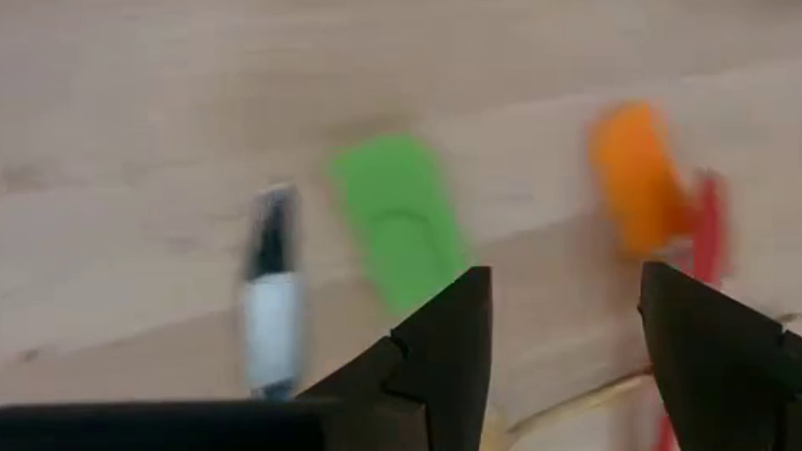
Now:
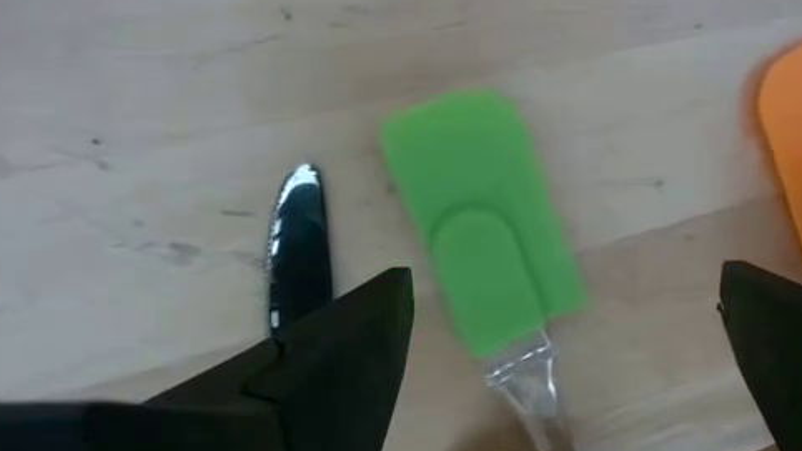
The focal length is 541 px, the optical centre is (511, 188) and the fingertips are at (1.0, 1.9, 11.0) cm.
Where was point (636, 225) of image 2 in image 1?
[509, 227]
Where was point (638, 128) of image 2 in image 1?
[510, 161]
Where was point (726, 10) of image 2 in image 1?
[571, 82]
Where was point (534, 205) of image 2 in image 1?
[439, 213]
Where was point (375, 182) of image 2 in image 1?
[325, 196]
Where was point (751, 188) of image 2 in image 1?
[588, 204]
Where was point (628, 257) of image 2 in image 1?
[505, 249]
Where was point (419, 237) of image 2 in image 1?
[356, 235]
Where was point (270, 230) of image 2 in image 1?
[247, 228]
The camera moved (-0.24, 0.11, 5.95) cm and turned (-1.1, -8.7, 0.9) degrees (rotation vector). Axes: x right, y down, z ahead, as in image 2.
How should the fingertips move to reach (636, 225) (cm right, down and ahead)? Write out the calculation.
In image 1: (509, 227)
Lens distortion: small
Corrected for the turn = (509, 227) rotated by (1.1, 8.7, -0.9) degrees = (592, 216)
Parallax in x = 592 − 636 = -44 px
Pixels from centre = 592 − 511 = 81 px
Depth = (focal length × move right − pixels from centre × move ahead) ÷ parallax = (541 × (-0.24) − 81 × 5.95) ÷ (-44) = (-129.84 − 481.95) ÷ (-44) = -611.79 ÷ (-44) = 13.9 cm
Right of the camera = (x − centre x) × depth ÷ focal length = (636 − 511) × 13.9 ÷ 541 = 3.2 cm
Down from the camera = (y − centre y) × depth ÷ focal length = (225 − 188) × 13.9 ÷ 541 = 1.0 cm
Offset = (right, down, depth) − fingertips = (3.2, 1.0, 13.9) − (1.0, 1.9, 11.0) = (2.2, -0.9, 2.9) cm
Between the fingers? no
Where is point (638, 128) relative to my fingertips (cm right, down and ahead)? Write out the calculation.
In image 1: (510, 161)
Lens distortion: small
Corrected for the turn = (510, 161) rotated by (1.1, 8.7, -0.9) degrees = (592, 150)
Parallax in x = 592 − 638 = -46 px
Pixels from centre = 592 − 511 = 81 px
Depth = (focal length × move right − pixels from centre × move ahead) ÷ parallax = (541 × (-0.24) − 81 × 5.95) ÷ (-46) = (-129.84 − 481.95) ÷ (-46) = -611.79 ÷ (-46) = 13.3 cm
Right of the camera = (x − centre x) × depth ÷ focal length = (638 − 511) × 13.3 ÷ 541 = 3.1 cm
Down from the camera = (y − centre y) × depth ÷ focal length = (128 − 188) × 13.3 ÷ 541 = -1.5 cm
Offset = (right, down, depth) − fingertips = (3.1, -1.5, 13.3) − (1.0, 1.9, 11.0) = (2.1, -3.4, 2.3) cm
Between the fingers? no
